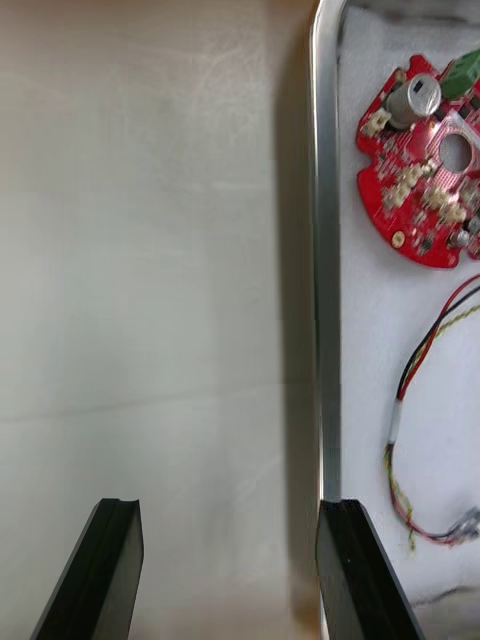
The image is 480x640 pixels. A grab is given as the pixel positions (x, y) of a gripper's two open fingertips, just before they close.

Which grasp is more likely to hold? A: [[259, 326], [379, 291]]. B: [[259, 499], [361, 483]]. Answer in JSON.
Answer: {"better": "A", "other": "off_balance"}

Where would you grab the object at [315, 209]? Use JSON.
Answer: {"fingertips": [[287, 314], [355, 307]]}

